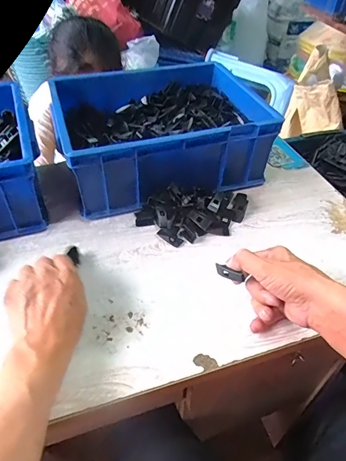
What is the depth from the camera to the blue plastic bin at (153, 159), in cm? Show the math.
Edges: (60, 151), (282, 115)
Real span across the line of sight ≈ 41.1 cm
Span in pixels = √((282 − 60)² + (151 − 115)²) = 225 px
Focal length ≈ 350 px
Distance = focal length × real span / span in pixels = 350 × 41.1 / 225 = 63.9 cm
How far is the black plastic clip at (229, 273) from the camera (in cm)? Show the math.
Edges: (215, 266), (245, 278)
Real span across the line of sight ≈ 4.0 cm
Span in pixels = √((245 − 215)² + (278 − 266)²) = 32 px
Distance = focal length × real span / span in pixels = 350 × 4.0 / 32 = 43.8 cm
